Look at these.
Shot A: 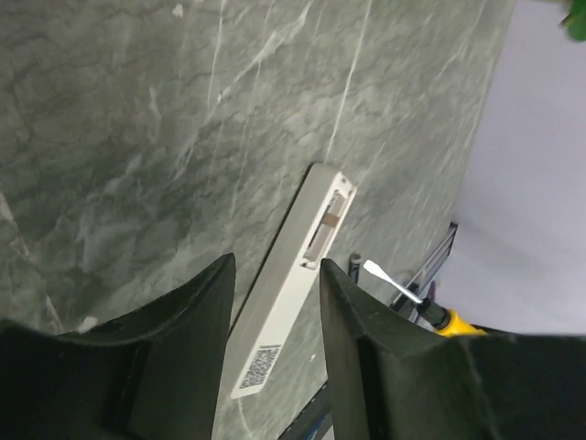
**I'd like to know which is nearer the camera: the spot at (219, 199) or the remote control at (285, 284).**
spot at (219, 199)

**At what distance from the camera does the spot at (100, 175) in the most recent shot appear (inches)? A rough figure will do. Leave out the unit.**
5

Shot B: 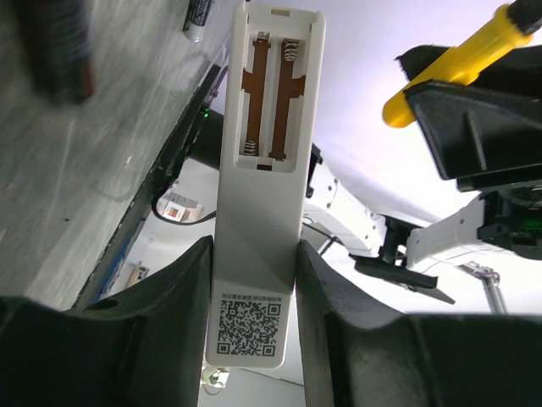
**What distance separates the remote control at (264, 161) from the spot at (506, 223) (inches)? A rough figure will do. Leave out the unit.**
12

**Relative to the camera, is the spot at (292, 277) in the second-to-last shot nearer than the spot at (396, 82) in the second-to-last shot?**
Yes

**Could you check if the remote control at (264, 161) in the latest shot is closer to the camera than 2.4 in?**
No

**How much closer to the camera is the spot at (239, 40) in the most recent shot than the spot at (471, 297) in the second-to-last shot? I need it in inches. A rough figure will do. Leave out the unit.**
24

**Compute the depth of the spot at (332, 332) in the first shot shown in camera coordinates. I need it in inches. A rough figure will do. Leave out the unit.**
4

